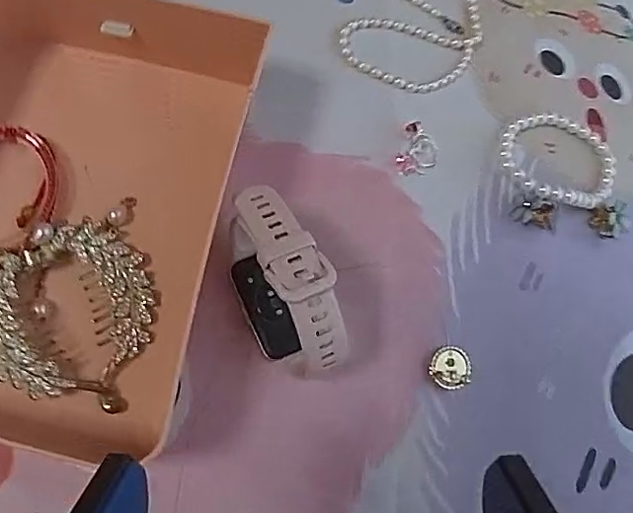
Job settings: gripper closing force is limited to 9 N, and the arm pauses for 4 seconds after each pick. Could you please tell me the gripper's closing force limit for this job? The gripper's closing force is limited to 9 N.
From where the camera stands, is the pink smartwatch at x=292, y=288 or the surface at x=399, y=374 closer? Between the surface at x=399, y=374 and the pink smartwatch at x=292, y=288, the nearer to the camera turns out to be the pink smartwatch at x=292, y=288.
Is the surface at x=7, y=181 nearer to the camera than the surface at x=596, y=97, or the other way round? When the surface at x=596, y=97 and the surface at x=7, y=181 are compared by distance to the camera, the closer is the surface at x=7, y=181.
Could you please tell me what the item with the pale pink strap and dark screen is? A smartwatch.
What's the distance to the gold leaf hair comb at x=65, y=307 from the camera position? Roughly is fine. Looking through the camera, the gold leaf hair comb at x=65, y=307 is about 23 centimeters away.
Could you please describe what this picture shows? A robot gripper's camera looks down on a cartoon-patterned surface with a smartwatch, pearl jewellery and a few small trinkets, beside an orange box holding a sparkly hair ornament and a red bangle.
